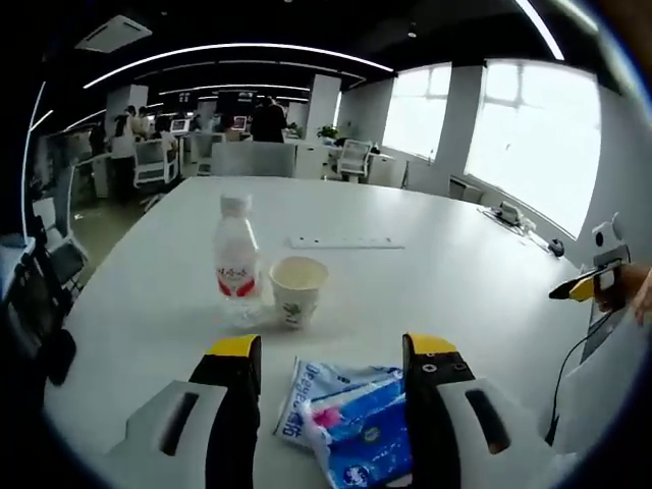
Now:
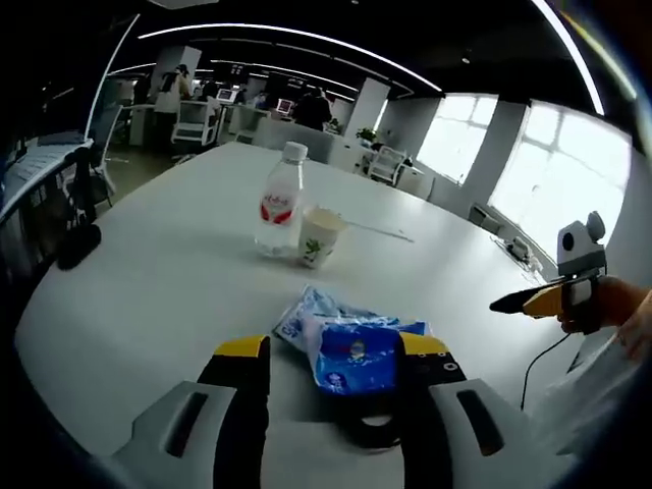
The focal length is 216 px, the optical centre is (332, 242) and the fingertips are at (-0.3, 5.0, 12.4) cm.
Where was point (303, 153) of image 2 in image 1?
[246, 204]
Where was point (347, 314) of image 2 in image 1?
[351, 382]
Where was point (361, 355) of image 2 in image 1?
[376, 436]
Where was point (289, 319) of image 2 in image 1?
[288, 415]
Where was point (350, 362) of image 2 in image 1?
[368, 451]
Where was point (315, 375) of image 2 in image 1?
[329, 475]
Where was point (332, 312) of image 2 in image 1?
[334, 387]
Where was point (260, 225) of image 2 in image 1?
[224, 300]
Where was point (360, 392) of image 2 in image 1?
[383, 478]
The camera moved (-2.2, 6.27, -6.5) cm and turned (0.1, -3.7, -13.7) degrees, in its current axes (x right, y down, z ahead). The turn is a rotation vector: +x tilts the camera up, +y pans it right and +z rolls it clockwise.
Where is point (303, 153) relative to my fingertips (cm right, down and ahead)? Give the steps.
Match in image 1: (246, 204)
Lens distortion: too large to triangulate
Estimated depth ≈ 26.0 cm
Right of the camera ≈ -3.8 cm
Down from the camera ≈ -11.4 cm
From the fingertips = (right, down, depth) − fingertips = (-3.8, -11.4, 26.0) − (-0.3, 5.0, 12.4) = (-3.5, -16.4, 13.6) cm
Between the fingers? no
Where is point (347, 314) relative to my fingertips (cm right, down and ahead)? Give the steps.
Match in image 1: (351, 382)
Lens distortion: too large to triangulate
Estimated depth ≈ 26.9 cm
Right of the camera ≈ 2.0 cm
Down from the camera ≈ 9.4 cm
From the fingertips = (right, down, depth) − fingertips = (2.0, 9.4, 26.9) − (-0.3, 5.0, 12.4) = (2.3, 4.4, 14.5) cm
Between the fingers? no
